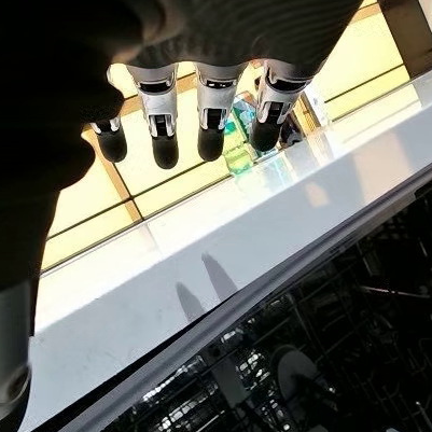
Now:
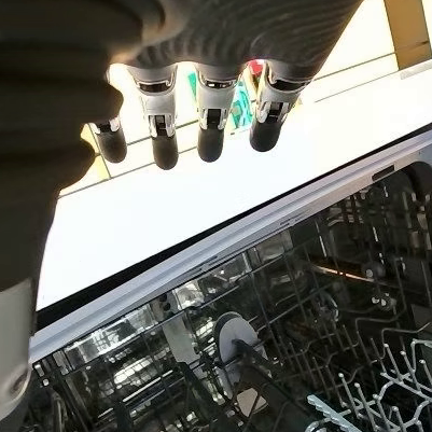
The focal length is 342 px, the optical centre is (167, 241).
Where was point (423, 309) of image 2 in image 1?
out of view
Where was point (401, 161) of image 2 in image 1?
out of view
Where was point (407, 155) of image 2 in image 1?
out of view
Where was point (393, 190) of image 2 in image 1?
out of view
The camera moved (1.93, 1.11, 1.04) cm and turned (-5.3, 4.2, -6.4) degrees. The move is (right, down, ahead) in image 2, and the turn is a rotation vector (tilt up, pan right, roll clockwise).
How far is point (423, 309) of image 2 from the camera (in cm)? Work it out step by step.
In image 1: out of view, so can't triangulate
Estimated depth ≈ 41.3 cm
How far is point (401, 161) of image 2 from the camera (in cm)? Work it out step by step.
In image 1: out of view, so can't triangulate
Estimated depth ≈ 35.3 cm
